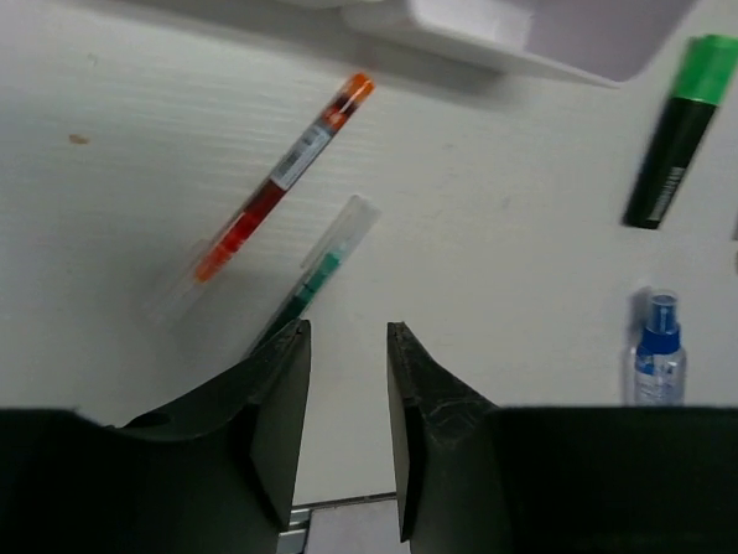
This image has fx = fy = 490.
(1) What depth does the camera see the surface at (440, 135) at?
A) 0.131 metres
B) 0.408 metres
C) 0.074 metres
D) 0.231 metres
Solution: D
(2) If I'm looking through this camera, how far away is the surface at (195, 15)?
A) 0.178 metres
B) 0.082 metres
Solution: A
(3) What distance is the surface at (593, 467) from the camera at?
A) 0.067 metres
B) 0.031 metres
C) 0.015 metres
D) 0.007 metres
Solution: B
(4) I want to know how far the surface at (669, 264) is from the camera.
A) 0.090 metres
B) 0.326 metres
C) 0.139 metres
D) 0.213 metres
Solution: B
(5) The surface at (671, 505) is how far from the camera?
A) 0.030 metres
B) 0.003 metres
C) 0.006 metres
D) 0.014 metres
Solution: A
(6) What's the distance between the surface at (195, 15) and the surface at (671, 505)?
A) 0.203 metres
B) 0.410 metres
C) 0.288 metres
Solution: A
